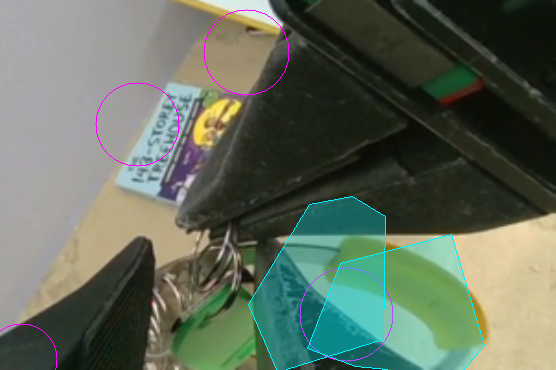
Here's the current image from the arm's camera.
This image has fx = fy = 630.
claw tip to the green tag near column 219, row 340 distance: 2 cm
